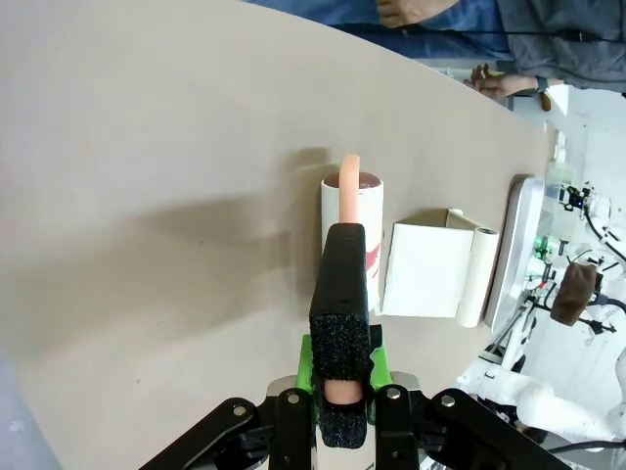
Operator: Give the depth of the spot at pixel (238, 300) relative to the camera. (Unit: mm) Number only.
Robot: 234
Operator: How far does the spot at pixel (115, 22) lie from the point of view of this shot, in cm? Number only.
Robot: 13.2
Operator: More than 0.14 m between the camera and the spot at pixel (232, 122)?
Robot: yes
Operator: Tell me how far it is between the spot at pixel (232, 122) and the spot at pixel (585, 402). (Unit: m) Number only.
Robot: 4.438
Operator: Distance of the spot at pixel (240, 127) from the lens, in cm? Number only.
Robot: 20.3
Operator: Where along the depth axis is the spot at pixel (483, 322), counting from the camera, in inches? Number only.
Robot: 29.1
